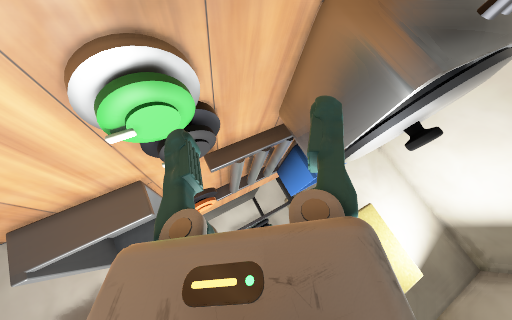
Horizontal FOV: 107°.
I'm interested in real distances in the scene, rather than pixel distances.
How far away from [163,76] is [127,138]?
0.200 feet

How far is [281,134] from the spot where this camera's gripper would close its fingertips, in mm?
287

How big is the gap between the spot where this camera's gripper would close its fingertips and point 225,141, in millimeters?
241

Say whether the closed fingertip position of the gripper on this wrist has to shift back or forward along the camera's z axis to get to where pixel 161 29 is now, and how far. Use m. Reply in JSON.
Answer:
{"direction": "forward", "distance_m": 0.025}

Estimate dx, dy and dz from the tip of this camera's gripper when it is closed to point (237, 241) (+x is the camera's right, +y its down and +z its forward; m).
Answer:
(-0.001, 0.042, -0.072)

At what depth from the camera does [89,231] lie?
0.926 feet

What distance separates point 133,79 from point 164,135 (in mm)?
62

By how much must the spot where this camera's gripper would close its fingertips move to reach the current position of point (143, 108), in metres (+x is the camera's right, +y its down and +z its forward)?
(-0.084, -0.019, 0.027)

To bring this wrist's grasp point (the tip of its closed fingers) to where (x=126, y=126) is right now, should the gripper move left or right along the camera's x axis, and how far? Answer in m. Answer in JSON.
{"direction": "left", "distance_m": 0.101}

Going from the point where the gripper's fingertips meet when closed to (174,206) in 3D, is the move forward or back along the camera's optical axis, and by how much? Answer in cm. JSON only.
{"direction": "back", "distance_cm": 3.8}

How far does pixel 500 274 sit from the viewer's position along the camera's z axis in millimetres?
2092

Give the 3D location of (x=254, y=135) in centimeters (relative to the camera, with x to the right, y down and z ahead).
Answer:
(-0.3, -5.0, 39.1)

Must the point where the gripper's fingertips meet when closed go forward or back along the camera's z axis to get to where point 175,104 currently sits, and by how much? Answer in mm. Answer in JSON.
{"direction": "forward", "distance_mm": 45}

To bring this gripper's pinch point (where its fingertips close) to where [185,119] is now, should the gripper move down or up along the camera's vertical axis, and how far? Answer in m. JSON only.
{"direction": "up", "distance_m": 0.019}

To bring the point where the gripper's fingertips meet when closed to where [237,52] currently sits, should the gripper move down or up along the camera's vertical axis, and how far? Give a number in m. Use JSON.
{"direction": "up", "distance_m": 0.090}

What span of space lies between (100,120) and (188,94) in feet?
0.227

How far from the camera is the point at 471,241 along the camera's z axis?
2241 mm

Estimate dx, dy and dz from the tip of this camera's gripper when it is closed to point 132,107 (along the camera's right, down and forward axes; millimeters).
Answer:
(-92, -20, 27)

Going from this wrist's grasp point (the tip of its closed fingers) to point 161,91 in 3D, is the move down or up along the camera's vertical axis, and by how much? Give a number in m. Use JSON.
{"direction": "up", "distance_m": 0.032}

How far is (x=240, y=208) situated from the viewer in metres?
2.173
